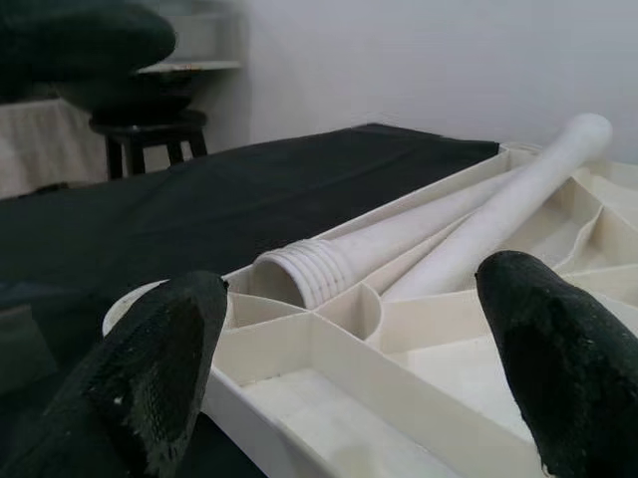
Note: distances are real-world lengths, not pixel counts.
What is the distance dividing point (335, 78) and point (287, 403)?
31.17 inches

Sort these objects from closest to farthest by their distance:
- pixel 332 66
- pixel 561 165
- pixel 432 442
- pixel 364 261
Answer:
pixel 432 442 → pixel 364 261 → pixel 561 165 → pixel 332 66

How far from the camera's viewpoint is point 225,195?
1.519ft

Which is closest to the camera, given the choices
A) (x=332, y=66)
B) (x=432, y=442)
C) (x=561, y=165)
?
(x=432, y=442)

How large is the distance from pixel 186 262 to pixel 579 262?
0.920 feet

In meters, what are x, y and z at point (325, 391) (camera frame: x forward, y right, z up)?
(0.174, 0.002, -0.067)

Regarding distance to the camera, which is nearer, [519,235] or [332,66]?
[519,235]

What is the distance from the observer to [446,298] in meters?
0.208

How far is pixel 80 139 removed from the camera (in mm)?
1116

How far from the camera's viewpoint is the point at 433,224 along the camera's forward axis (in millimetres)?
281

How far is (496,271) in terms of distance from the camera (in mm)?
91

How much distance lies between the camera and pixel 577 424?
65 millimetres

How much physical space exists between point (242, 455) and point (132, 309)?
0.110 m

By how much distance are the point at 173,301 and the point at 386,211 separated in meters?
0.242

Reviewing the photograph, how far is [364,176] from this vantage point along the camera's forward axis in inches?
20.46

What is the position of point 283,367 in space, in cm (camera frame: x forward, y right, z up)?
(18.3, -1.7, -6.0)

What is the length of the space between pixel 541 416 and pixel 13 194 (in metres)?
1.246

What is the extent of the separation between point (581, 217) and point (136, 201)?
43.5 cm

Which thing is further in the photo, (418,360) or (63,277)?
(63,277)

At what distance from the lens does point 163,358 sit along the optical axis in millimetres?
69

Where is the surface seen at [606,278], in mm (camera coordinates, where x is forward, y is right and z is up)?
(233, 165, -25)

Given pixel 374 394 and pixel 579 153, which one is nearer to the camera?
pixel 374 394

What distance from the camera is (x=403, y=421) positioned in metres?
0.159
